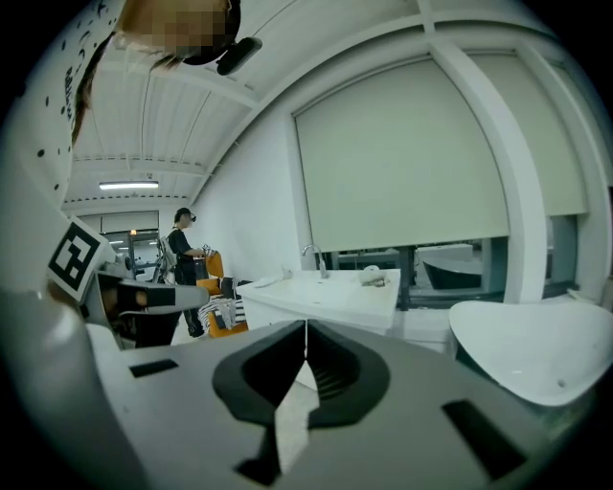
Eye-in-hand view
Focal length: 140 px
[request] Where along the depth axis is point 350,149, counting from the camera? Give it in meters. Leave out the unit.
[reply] 1.037
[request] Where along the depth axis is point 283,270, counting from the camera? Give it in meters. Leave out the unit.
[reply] 1.202
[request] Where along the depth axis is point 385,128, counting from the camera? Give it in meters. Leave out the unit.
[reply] 0.840
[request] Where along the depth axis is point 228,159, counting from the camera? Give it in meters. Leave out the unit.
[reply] 1.992
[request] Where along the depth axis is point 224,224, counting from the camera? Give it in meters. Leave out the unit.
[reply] 2.177
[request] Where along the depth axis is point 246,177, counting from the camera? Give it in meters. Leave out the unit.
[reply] 1.673
